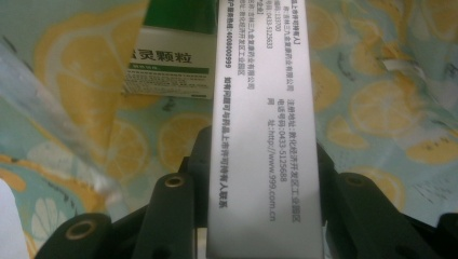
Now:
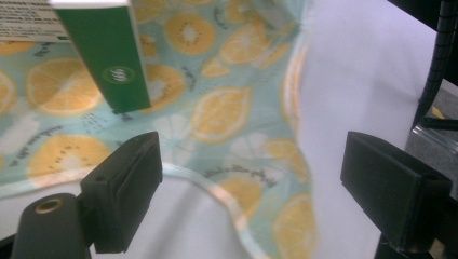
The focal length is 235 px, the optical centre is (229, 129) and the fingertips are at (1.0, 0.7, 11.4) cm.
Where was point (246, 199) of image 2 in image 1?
out of view
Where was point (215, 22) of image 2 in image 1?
[340, 72]
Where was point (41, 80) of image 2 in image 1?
[170, 139]
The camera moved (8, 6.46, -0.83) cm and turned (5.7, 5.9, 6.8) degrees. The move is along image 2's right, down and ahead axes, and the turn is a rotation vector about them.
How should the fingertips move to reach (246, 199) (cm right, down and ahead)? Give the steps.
In image 1: out of view, so can't triangulate
Estimated depth ≈ 16.4 cm
Right of the camera = (x - centre x) · depth / focal length = (246 - 229) · 16.4 / 235 = 1.2 cm
Down from the camera = (y - centre y) · depth / focal length = (199 - 129) · 16.4 / 235 = 4.9 cm
From the fingertips = (right, down, depth) - fingertips = (1.2, 4.9, 16.4) - (1.0, 0.7, 11.4) = (0.2, 4.2, 5.0) cm
Between the fingers? no
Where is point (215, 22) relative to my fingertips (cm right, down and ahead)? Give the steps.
In image 1: (340, 72)
Lens distortion: small
Corrected for the turn = (340, 72) rotated by (-5.7, -5.9, -6.8) degrees = (304, 87)
Disparity in x = 304 - 215 = 89 px
Pixels from centre = 304 - 229 = 75 px
Depth = (focal length · move right - pixels from centre · move ahead) / disparity = (235 · 8 - 75 · (-0.83)) / 89 = (1880 - (-62.25)) / 89 = 1942.25 / 89 = 21.8 cm
Right of the camera ≈ -1.3 cm
Down from the camera ≈ -10.1 cm
From the fingertips = (right, down, depth) - fingertips = (-1.3, -10.1, 21.8) - (1.0, 0.7, 11.4) = (-2.3, -10.8, 10.4) cm
Between the fingers? no
